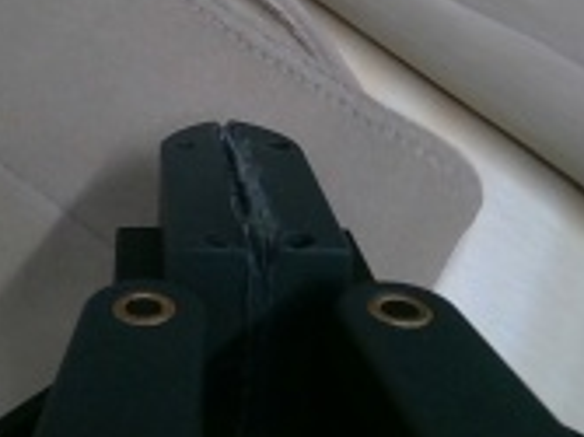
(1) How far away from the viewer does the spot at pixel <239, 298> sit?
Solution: The camera is separated from the spot at pixel <239, 298> by 3.1 inches.
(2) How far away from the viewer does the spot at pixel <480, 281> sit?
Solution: The camera is separated from the spot at pixel <480, 281> by 5.3 inches.
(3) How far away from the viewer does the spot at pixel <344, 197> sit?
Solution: The camera is separated from the spot at pixel <344, 197> by 4.4 inches.
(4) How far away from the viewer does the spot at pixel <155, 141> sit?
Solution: The camera is separated from the spot at pixel <155, 141> by 4.2 inches.
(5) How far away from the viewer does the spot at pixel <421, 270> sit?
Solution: The camera is separated from the spot at pixel <421, 270> by 4.4 inches.
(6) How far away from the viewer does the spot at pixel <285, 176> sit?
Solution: The camera is separated from the spot at pixel <285, 176> by 3.7 inches.
